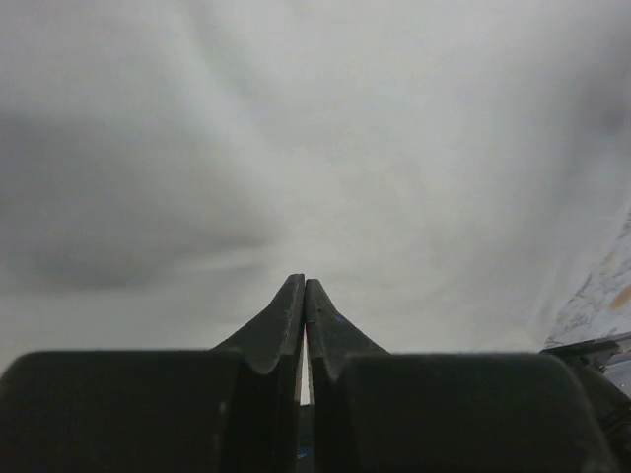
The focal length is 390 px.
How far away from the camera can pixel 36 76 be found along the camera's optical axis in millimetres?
102

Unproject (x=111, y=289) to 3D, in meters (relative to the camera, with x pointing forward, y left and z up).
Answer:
(0.147, 0.075, -0.019)

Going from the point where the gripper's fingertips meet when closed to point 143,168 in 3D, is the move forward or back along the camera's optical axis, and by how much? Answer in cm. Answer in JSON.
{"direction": "back", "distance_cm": 2.3}

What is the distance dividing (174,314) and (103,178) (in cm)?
6.8

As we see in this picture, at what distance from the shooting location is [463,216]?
0.692 feet

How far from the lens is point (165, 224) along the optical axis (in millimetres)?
141

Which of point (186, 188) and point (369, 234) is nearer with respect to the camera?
point (186, 188)

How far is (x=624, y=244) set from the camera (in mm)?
327

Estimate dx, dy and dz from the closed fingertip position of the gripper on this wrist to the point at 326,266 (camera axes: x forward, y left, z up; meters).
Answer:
(0.039, -0.011, 0.005)

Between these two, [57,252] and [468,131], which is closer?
[57,252]

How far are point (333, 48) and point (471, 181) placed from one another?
10.7 cm

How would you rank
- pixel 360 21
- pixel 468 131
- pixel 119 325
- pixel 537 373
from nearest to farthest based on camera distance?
pixel 537 373
pixel 360 21
pixel 119 325
pixel 468 131

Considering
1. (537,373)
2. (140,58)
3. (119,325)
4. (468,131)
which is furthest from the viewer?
(468,131)

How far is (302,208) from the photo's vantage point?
16.3 cm

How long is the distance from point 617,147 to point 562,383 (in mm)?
271

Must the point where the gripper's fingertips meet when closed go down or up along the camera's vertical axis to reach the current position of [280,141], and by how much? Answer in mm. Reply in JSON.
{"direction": "up", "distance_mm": 54}

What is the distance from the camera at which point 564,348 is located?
0.41 m

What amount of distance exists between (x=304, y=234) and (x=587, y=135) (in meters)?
0.17

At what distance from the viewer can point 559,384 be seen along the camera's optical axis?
32 mm

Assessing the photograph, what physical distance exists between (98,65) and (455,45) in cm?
12.7

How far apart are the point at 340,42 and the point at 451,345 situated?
0.24 m

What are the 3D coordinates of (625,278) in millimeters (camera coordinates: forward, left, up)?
(371, -309, -37)

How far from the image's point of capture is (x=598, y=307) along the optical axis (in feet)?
1.27

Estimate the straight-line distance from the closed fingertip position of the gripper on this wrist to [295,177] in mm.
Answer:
43

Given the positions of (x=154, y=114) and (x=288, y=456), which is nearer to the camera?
(x=288, y=456)

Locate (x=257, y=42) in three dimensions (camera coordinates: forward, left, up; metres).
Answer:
(0.120, 0.016, 0.062)

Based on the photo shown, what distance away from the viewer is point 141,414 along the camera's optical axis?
0.100 ft
